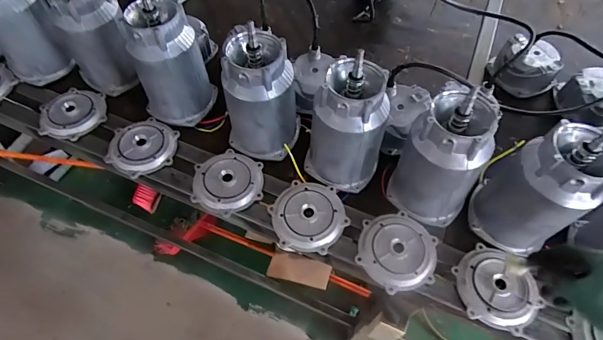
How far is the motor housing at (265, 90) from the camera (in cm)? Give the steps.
Edges: (250, 20), (268, 160)
Real size ~ 24.8 cm
Apparent size = sqrt((268 - 250)**2 + (160 - 20)**2) = 141 px
Focal length ~ 370 px
Distance from the camera = focal length * real size / apparent size = 370 * 24.8 / 141 = 65.1 cm
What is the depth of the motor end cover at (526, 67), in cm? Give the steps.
Edges: (500, 49), (552, 86)
Real size ~ 14.3 cm
Apparent size = sqrt((552 - 500)**2 + (86 - 49)**2) = 64 px
Distance from the camera = focal length * real size / apparent size = 370 * 14.3 / 64 = 82.7 cm
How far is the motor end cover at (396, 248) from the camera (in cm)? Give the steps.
Edges: (354, 257), (437, 257)
Real size ~ 13.6 cm
Apparent size = 437 - 354 = 83 px
Distance from the camera = focal length * real size / apparent size = 370 * 13.6 / 83 = 60.6 cm
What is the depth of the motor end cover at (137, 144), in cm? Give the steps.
Edges: (114, 135), (173, 161)
Real size ~ 12.5 cm
Apparent size = sqrt((173 - 114)**2 + (161 - 135)**2) = 64 px
Distance from the camera = focal length * real size / apparent size = 370 * 12.5 / 64 = 72.3 cm
